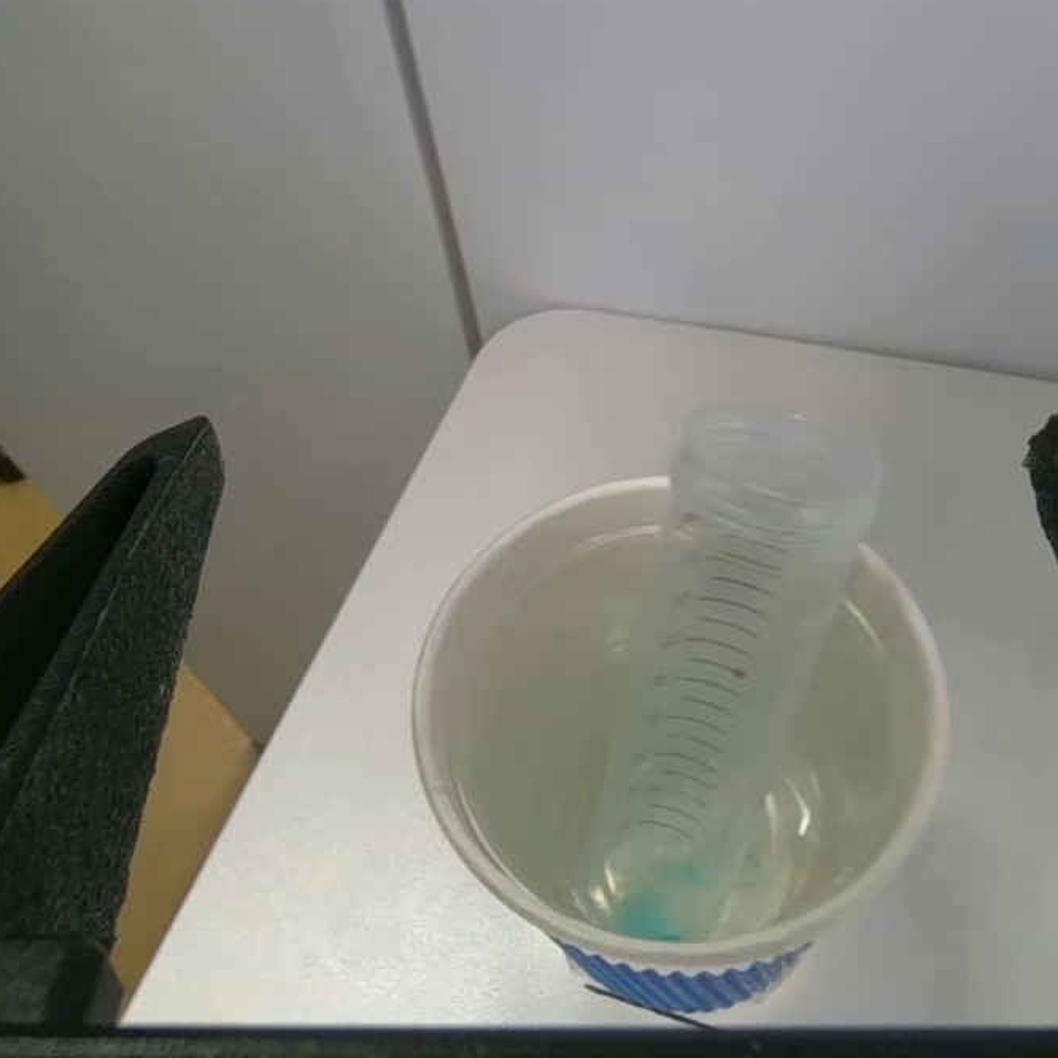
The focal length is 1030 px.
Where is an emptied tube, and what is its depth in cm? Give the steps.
Pixel: (718, 677)
Edge pixels: (636, 657), (801, 694)
Span in the image = sqrt((801 - 636)^2 + (694 - 657)^2) = 169 px
True span ≈ 2.9 cm
Depth = focal length * true span / span in the image = 1030 * 2.9 / 169 = 17.7 cm
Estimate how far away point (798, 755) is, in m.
0.17
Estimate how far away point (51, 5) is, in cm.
36.0
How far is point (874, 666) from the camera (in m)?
0.16
